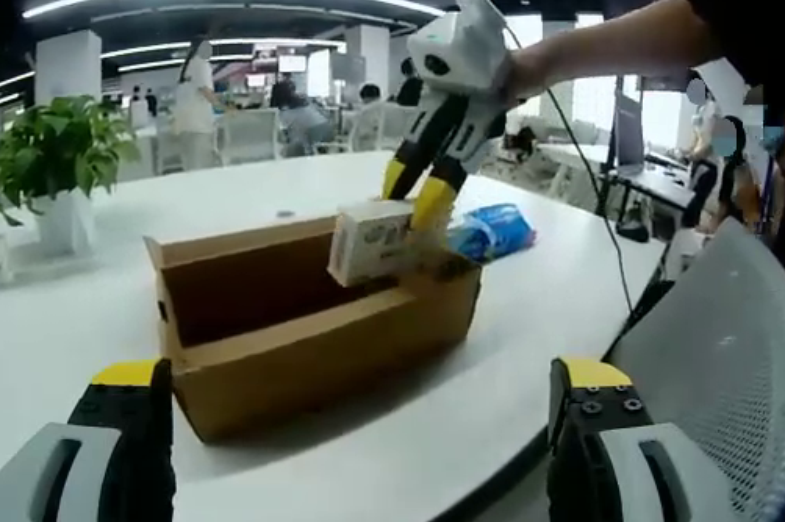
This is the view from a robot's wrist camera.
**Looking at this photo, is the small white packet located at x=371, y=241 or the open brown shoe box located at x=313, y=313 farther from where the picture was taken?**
the open brown shoe box

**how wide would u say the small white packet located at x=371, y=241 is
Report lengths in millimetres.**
approx. 64 millimetres

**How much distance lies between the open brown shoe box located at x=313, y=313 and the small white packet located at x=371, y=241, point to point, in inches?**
approx. 6.5 inches

